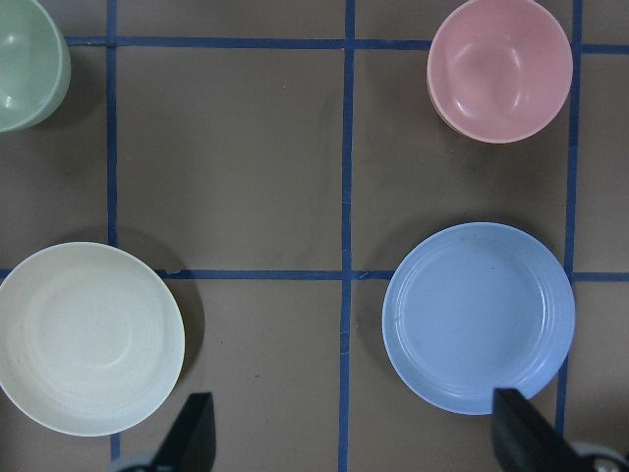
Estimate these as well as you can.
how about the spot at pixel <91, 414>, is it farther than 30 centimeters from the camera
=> Yes
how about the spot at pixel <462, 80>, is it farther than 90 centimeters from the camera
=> No
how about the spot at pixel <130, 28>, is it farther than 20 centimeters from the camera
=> Yes
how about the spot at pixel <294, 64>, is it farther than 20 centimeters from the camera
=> Yes
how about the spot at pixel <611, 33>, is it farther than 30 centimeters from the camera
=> Yes
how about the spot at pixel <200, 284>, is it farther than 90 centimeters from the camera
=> No
